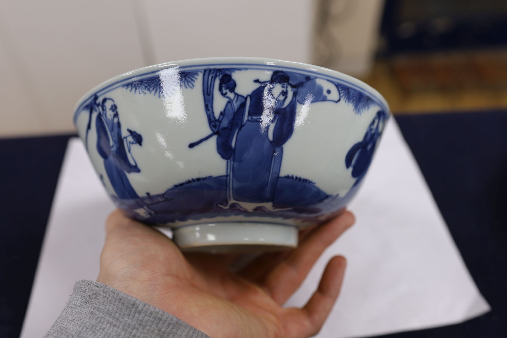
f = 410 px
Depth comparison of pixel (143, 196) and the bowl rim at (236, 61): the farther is pixel (143, 196).
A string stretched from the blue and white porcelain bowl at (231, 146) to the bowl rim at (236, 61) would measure 5.2 centimeters.
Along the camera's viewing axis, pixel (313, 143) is 26.7 centimeters out.
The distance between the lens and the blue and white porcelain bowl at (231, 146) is 25.9 centimeters.
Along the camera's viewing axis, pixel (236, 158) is 26.2 centimeters out.
